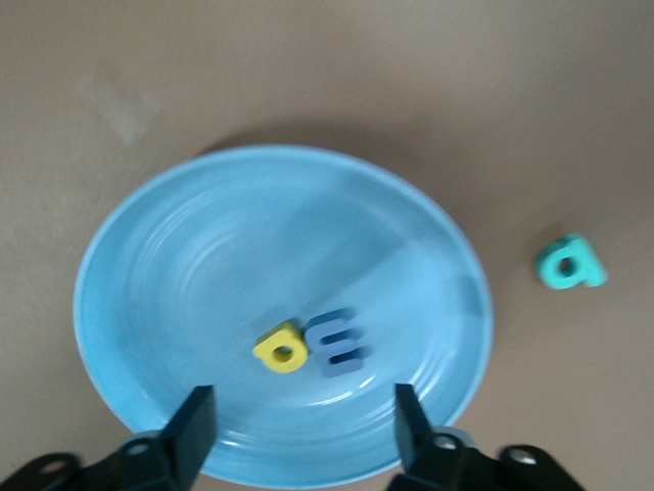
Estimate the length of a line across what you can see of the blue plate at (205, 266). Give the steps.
True size ≈ 19.1 cm
Edge pixels: (74, 317), (492, 317)
Size in the image = 492 - 74 = 418 px
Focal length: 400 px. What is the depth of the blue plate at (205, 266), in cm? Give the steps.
Distance = focal length × true size / size in the image = 400 × 19.1 / 418 = 18.3 cm
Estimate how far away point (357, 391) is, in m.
0.227
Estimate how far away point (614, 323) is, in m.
0.216
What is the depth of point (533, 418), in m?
0.243
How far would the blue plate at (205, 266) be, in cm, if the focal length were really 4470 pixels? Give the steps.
Distance = focal length × true size / size in the image = 4470 × 19.1 / 418 = 204.3 cm
